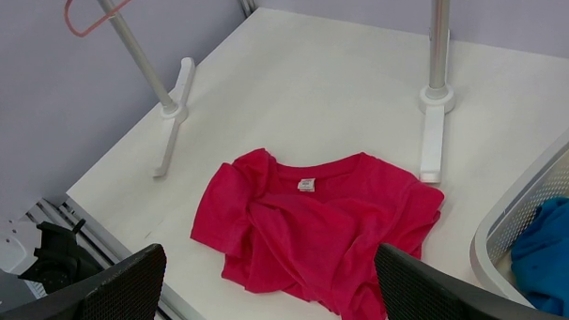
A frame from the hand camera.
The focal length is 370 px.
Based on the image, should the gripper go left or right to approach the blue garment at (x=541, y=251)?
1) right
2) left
1

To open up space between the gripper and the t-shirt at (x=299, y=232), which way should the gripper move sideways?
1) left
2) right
1

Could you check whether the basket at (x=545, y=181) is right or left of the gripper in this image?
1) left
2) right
2

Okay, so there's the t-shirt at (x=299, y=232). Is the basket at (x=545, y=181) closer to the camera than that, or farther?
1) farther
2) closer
2

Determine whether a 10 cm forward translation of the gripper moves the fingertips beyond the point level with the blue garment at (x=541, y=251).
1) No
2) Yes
1

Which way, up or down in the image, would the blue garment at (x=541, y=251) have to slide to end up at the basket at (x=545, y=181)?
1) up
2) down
1

